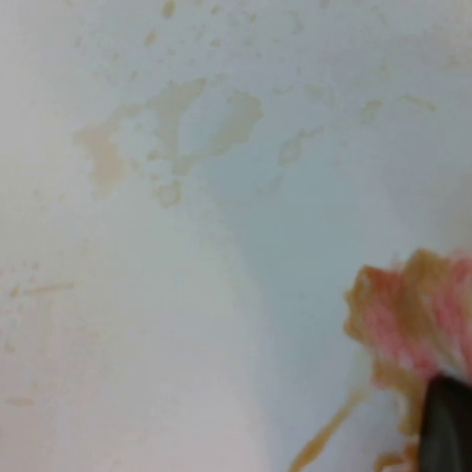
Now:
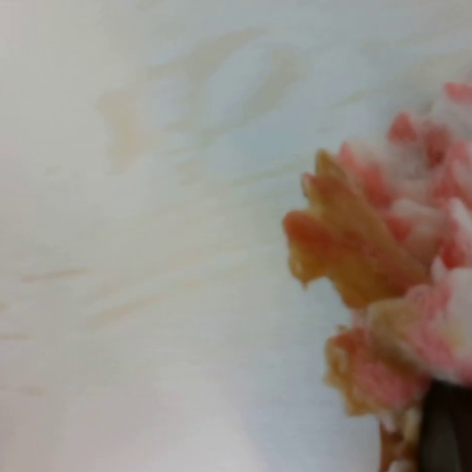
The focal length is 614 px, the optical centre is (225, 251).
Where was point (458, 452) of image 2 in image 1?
on the gripper
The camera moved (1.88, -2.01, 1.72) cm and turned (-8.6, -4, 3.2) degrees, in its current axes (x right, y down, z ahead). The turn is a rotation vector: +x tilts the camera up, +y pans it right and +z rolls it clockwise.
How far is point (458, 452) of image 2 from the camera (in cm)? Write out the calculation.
Match in image 1: it moves with the camera, so can't triangulate
Estimated depth ≈ 9.0 cm
